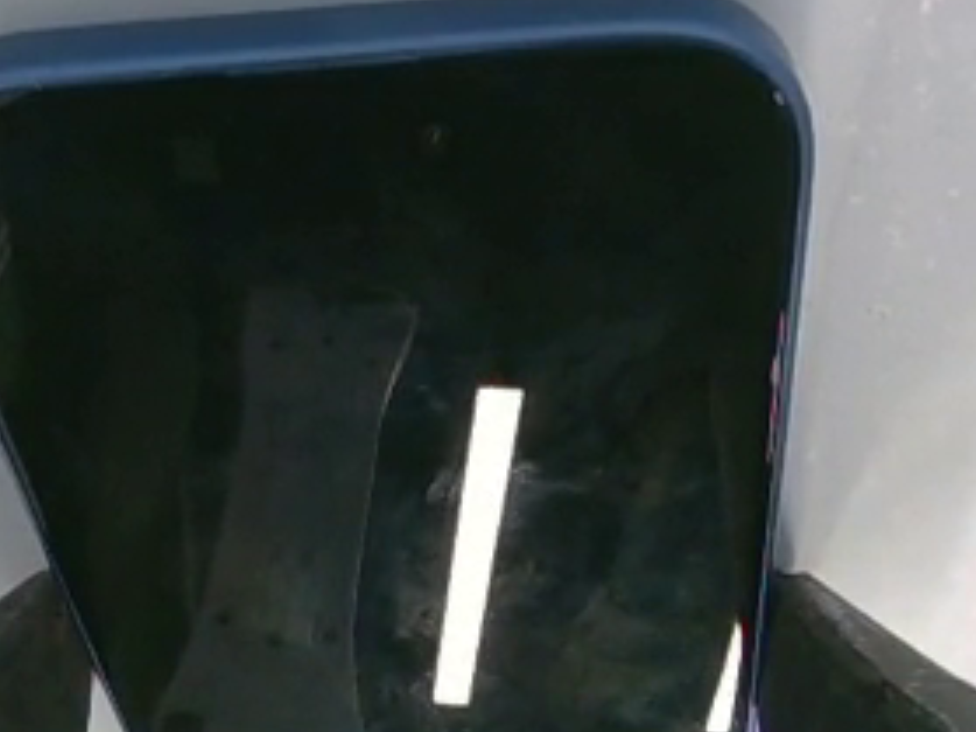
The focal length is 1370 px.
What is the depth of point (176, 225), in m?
0.11
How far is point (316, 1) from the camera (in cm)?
10.5
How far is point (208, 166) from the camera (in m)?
0.11
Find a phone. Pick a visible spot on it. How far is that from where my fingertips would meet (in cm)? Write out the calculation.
Where the fingertips would meet: pixel (428, 615), depth ≈ 14.9 cm
Phone: pixel (369, 320), depth ≈ 11.4 cm
Ahead = object depth − fingertip depth = 11.4 − 14.9 = -3.5 cm
Right of the fingertips ≈ -0.5 cm
Down from the fingertips ≈ -2.9 cm
Total distance = √(ahead² + right² + down²) = √((-3.5)² + (-0.5)² + (-2.9)²) = 4.6 cm
